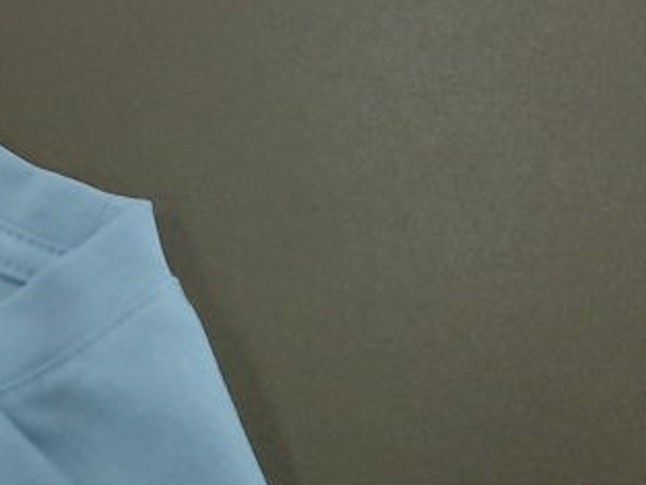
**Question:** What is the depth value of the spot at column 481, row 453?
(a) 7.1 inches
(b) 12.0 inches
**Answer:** a

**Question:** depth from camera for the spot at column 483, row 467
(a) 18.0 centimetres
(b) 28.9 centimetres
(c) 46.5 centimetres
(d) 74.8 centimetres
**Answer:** a

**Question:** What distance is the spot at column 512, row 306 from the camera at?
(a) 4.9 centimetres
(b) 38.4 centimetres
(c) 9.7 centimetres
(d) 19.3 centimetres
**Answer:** d

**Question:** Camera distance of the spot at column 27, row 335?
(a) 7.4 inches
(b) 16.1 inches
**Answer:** a

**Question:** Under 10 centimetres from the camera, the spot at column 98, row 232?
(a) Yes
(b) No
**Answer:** b

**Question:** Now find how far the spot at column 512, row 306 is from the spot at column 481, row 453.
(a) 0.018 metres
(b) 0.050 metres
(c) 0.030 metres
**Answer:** c

